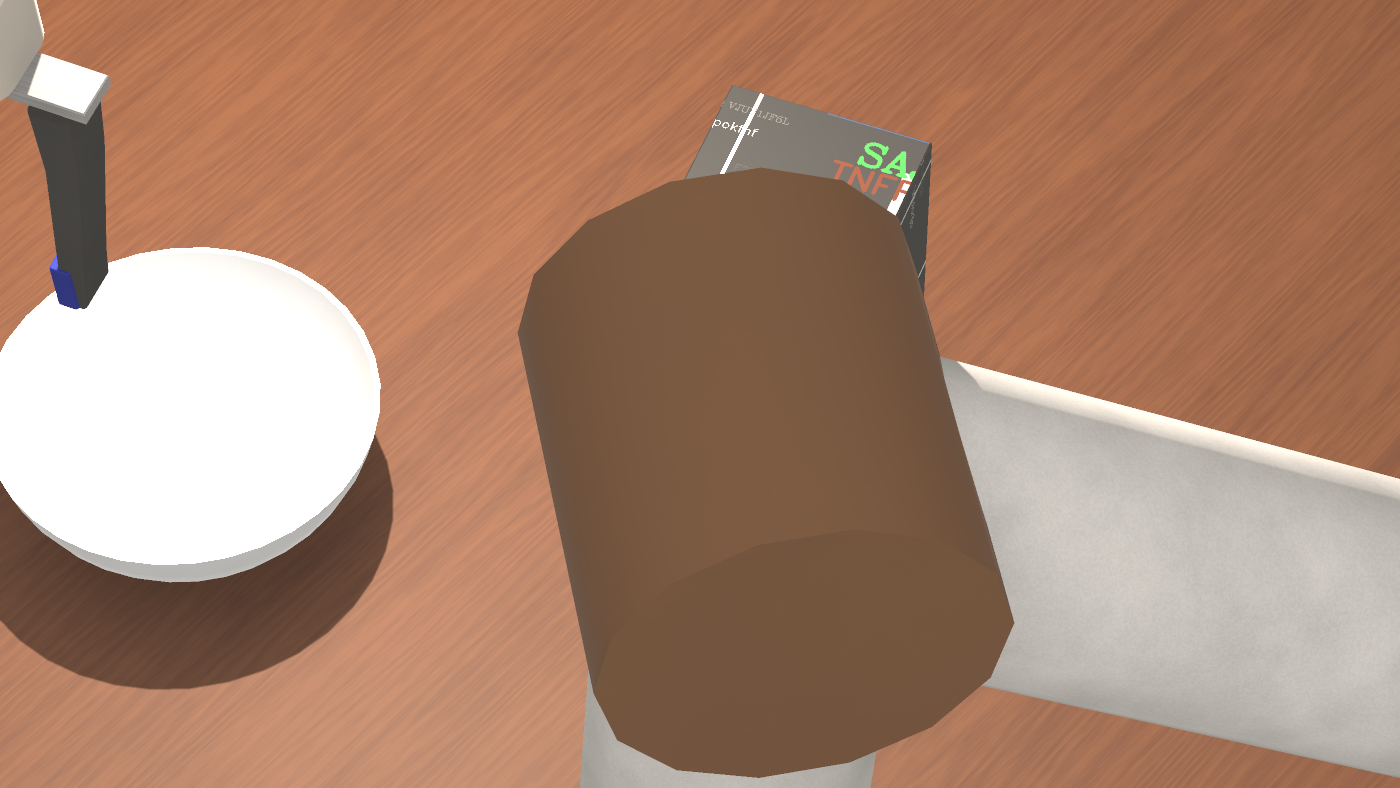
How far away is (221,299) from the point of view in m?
2.124

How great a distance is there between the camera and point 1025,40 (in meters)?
2.268

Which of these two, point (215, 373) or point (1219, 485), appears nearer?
point (1219, 485)

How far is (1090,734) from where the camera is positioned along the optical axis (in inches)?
79.78

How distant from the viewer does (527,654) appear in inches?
80.84

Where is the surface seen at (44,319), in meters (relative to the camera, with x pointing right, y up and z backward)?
(-0.294, 0.033, -2.095)

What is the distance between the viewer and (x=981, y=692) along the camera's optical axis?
2040 mm

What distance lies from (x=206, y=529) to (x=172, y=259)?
0.125 m

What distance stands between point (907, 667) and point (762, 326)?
0.092 meters

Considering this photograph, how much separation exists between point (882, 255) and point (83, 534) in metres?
0.971

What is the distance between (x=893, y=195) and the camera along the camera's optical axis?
1992 millimetres

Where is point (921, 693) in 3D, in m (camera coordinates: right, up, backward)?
(0.055, -0.074, -1.152)

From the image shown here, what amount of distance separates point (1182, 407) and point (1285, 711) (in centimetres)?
91.7

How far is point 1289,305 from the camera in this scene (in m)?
2.168

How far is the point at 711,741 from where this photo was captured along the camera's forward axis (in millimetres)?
1151

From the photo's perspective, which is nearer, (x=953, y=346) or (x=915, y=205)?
(x=915, y=205)
